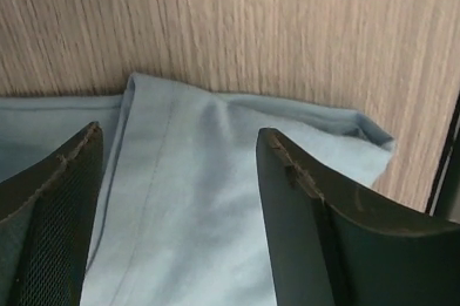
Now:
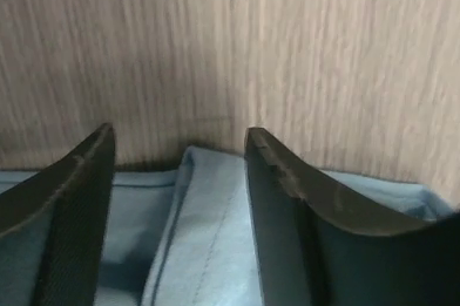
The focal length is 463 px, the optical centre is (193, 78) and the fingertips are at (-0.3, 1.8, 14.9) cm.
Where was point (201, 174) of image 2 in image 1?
[142, 95]
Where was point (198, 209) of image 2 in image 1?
[141, 126]
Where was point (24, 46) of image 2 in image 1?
out of view
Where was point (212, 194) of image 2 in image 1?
[154, 112]
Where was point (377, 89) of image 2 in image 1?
[301, 18]
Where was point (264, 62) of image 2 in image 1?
out of view
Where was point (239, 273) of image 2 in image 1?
[186, 188]
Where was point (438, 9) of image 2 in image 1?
out of view
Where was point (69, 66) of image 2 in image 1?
[17, 0]
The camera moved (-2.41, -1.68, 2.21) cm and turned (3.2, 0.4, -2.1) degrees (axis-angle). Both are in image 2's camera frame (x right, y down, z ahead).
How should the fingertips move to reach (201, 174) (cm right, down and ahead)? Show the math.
Match in image 1: (142, 95)
Lens distortion: small
Without the rotation = (142, 95) rotated by (-3.2, -0.4, 2.1) degrees = (137, 119)
Disparity in x = 137 - 201 = -64 px
Pixels from centre = 137 - 193 = -56 px
Depth = (focal length * move right - pixels from centre * move ahead) / disparity = (463 * (-2.41) - (-56) * 2.21) / (-64) = (-1115.83 - (-123.76)) / (-64) = -992.07 / (-64) = 15.5 cm
Right of the camera = (x - centre x) * depth / focal length = (201 - 193) * 15.5 / 463 = 0.3 cm
Down from the camera = (y - centre y) * depth / focal length = (174 - 78) * 15.5 / 463 = 3.2 cm
From the fingertips = (right, down, depth) - fingertips = (0.3, 3.2, 15.5) - (-0.3, 1.8, 14.9) = (0.6, 1.4, 0.6) cm
If I closed now, would that point be between the fingertips? maybe
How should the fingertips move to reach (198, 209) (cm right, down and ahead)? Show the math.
Match in image 1: (141, 126)
Lens distortion: small
Without the rotation = (141, 126) rotated by (-3.2, -0.4, 2.1) degrees = (135, 150)
Disparity in x = 135 - 198 = -63 px
Pixels from centre = 135 - 193 = -58 px
Depth = (focal length * move right - pixels from centre * move ahead) / disparity = (463 * (-2.41) - (-58) * 2.21) / (-63) = (-1115.83 - (-128.18)) / (-63) = -987.65 / (-63) = 15.7 cm
Right of the camera = (x - centre x) * depth / focal length = (198 - 193) * 15.7 / 463 = 0.2 cm
Down from the camera = (y - centre y) * depth / focal length = (209 - 78) * 15.7 / 463 = 4.4 cm
From the fingertips = (right, down, depth) - fingertips = (0.2, 4.4, 15.7) - (-0.3, 1.8, 14.9) = (0.5, 2.6, 0.8) cm
If I closed now, would that point be between the fingertips? no
